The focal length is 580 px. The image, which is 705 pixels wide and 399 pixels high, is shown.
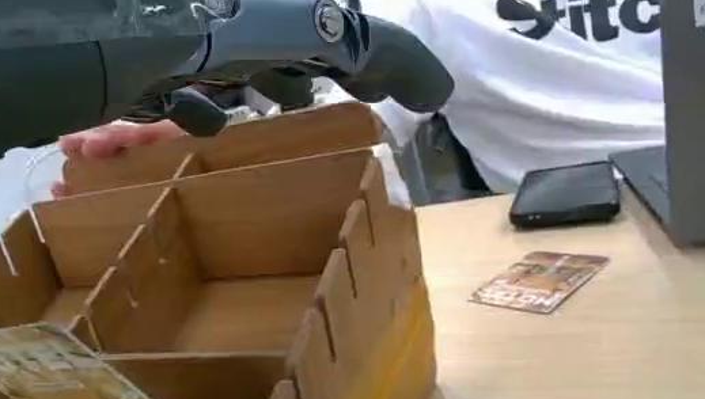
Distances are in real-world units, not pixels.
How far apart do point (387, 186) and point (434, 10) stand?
61.8cm

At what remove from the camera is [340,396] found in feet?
0.552

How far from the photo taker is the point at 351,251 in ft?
0.610

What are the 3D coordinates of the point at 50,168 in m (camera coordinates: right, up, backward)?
(-0.303, 0.031, -0.559)

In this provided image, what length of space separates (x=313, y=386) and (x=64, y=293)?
0.690ft

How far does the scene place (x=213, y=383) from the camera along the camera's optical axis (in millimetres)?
161

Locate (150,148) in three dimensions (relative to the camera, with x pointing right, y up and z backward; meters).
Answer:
(-0.103, 0.026, -0.289)

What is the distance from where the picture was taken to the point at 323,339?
6.43 inches

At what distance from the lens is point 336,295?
172mm

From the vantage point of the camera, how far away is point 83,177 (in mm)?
302

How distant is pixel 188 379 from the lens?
0.164 m

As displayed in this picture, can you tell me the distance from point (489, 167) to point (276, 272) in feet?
2.017

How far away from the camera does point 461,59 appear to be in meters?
0.791

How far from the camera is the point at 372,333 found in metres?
0.197

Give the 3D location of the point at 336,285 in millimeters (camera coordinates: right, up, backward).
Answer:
(-5, -26, -173)
